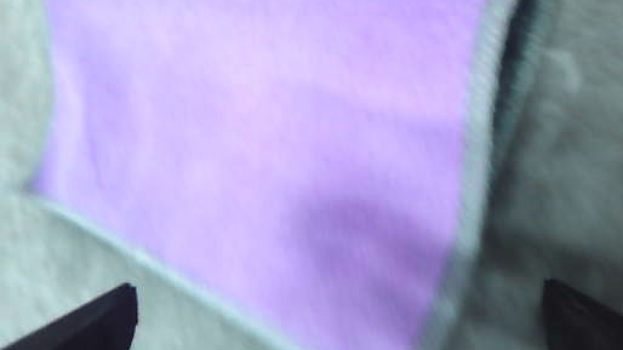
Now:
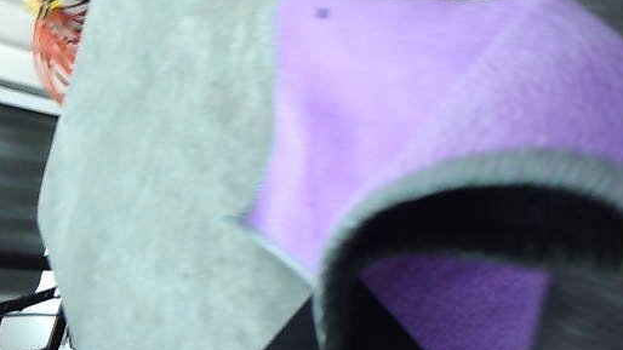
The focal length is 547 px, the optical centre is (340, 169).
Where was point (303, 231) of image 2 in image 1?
[88, 186]
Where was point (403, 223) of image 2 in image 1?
moved
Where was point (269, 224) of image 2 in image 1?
[55, 186]
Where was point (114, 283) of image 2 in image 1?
out of view
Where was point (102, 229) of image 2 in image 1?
out of view
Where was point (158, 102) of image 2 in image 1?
out of view
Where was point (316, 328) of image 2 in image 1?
on the gripper
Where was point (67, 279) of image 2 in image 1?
out of view
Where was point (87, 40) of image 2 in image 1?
out of view
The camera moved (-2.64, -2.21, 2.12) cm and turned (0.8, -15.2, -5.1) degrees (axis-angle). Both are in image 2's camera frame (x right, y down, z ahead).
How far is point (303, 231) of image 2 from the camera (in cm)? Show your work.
Same point in image 1: (88, 186)
Lens distortion: small
Corrected for the turn = (88, 186) rotated by (-0.8, 15.2, 5.1) degrees = (247, 177)
Parallax in x = 247 - 303 = -56 px
Pixels from centre = 247 - 340 = -93 px
Depth = (focal length * move right - pixels from centre * move ahead) / parallax = (547 * (-2.64) - (-93) * 2.12) / (-56) = (-1444.08 - (-197.16)) / (-56) = -1246.92 / (-56) = 22.3 cm
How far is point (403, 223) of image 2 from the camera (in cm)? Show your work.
Same point in image 1: it moved, so can't triangulate
Estimated depth ≈ 11.1 cm
